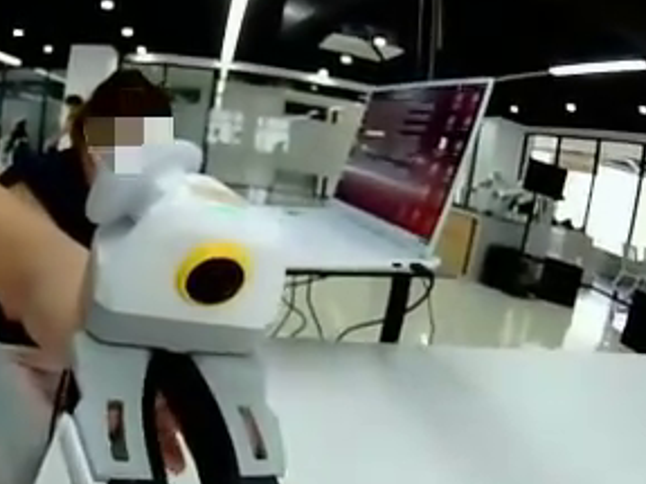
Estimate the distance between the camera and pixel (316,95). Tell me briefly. Somewhere near 18.3 feet.
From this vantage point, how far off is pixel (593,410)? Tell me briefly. Approximately 1.9 feet.
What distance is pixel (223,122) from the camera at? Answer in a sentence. That's 18.3 feet.
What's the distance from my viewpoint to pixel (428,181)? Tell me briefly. Looks like 2.0 feet.
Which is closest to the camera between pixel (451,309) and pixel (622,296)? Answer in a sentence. Pretty sure it's pixel (451,309).
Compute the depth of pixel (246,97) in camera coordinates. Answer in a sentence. Pixel (246,97) sits about 18.2 feet away.
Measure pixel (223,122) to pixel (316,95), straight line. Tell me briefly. Best guess: 3.8 feet.
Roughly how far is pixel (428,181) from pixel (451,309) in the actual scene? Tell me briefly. Somewhere around 11.9 feet.
